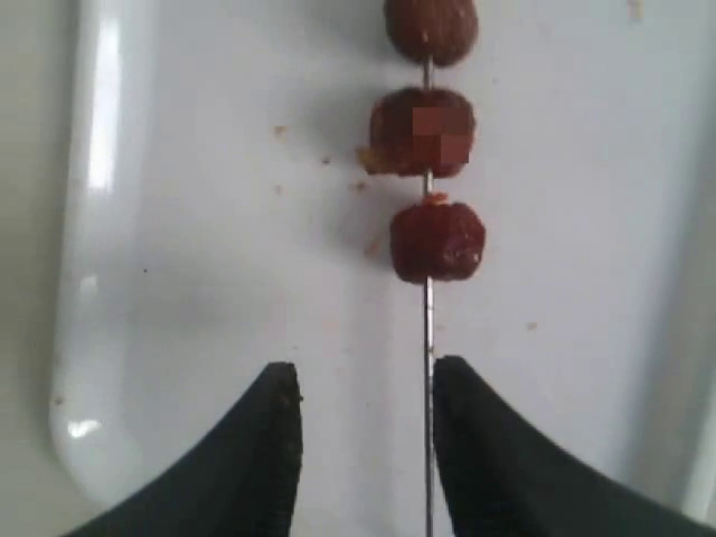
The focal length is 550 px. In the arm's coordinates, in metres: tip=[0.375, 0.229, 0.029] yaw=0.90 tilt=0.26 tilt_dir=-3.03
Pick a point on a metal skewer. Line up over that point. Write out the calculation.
Metal skewer: pixel (429, 297)
Going straight down, the gripper lands at: (386, 335)
Gap right in the picture ≈ 0.012 m
Gap up in the picture ≈ 0.014 m
Picture right, in the arm's axes = (cos(yaw), sin(yaw)) = (cos(0.90), sin(0.90)) = (0.622, 0.783)
Picture up, in the arm's axes = (-sin(yaw), cos(yaw)) = (-0.783, 0.622)
Move = gap right × picture right + gap up × picture up = 0.012 × (0.622, 0.783) + 0.014 × (-0.783, 0.622) = (-0.003, 0.018) m
Target = tip + move = (0.375, 0.229) + (-0.003, 0.018) = (0.372, 0.247) m
Distance to move = √((-0.003)² + 0.018²) = 0.018 m
Lined up already (within 0.02 m)? 0.018 < 0.02, so yes
